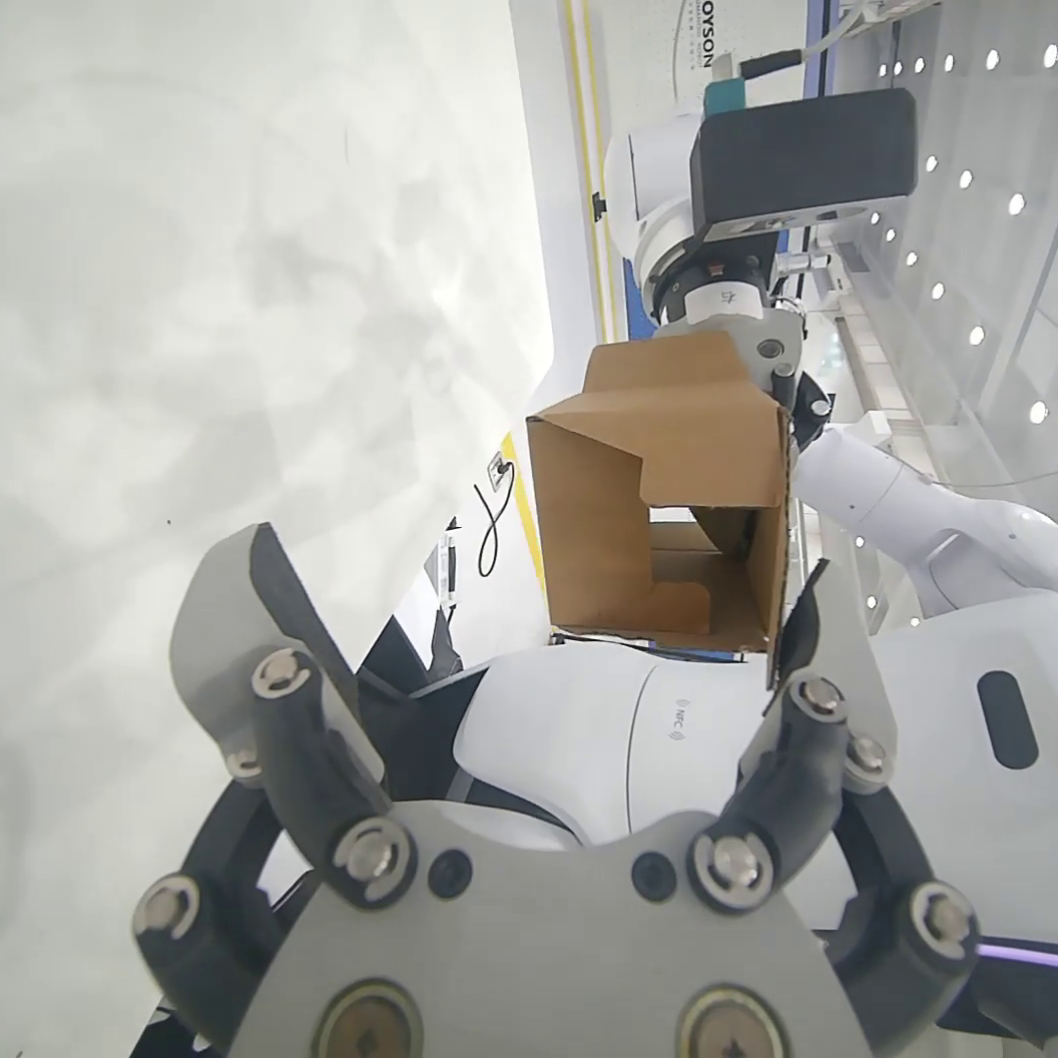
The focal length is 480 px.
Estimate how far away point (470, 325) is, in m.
0.476
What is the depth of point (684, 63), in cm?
213.5
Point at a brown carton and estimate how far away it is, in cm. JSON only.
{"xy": [594, 539], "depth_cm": 16.5}
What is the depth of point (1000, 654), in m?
0.317
